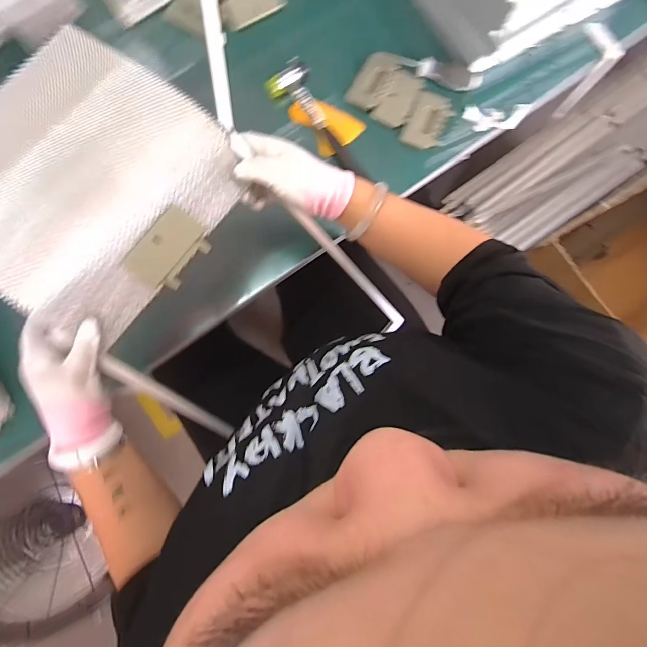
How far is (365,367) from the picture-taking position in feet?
1.162

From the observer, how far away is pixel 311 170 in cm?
42.2

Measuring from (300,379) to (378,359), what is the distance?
93mm

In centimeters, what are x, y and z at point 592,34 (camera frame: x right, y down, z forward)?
(42.1, -45.3, 59.9)

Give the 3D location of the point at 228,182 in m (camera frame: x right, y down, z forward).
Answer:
(-0.105, -0.156, 0.422)

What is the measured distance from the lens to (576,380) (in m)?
0.243

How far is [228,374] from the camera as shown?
750 millimetres

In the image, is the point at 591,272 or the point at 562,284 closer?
the point at 562,284

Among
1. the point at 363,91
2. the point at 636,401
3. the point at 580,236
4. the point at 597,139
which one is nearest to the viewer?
the point at 636,401

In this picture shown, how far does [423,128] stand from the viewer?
1.833 feet

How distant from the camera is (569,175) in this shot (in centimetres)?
71.9

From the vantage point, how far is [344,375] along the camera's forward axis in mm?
368

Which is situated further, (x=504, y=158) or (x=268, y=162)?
(x=504, y=158)

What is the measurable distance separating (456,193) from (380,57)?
10.87 inches

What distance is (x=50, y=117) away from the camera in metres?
0.457

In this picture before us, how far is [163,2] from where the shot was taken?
58.7 centimetres

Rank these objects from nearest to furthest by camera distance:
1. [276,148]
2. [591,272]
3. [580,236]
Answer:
[276,148] < [580,236] < [591,272]

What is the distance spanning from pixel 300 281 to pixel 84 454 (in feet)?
1.603

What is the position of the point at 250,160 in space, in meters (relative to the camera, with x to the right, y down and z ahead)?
(-0.080, -0.178, 0.418)

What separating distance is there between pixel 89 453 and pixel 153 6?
0.649 metres

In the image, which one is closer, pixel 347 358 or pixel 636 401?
pixel 636 401

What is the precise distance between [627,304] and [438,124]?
86.2 centimetres

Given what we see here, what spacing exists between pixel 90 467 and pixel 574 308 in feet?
1.603
